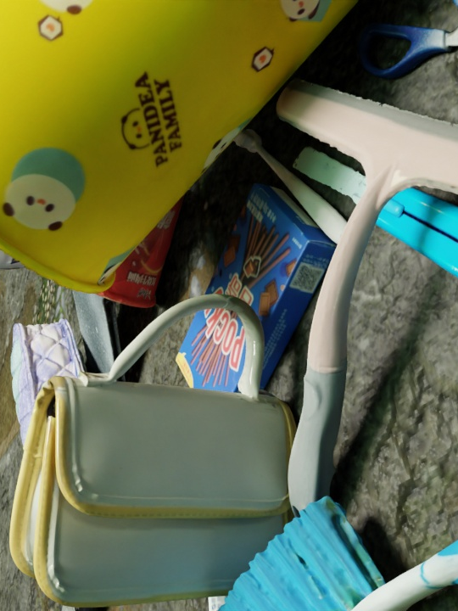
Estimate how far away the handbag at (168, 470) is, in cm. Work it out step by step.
Endpoints: (178, 303), (178, 600)
Real size ~ 17.3 cm
Apparent size = 600 - 303 = 297 px
Focal length ~ 780 px
Depth = focal length * real size / apparent size = 780 * 17.3 / 297 = 45.4 cm
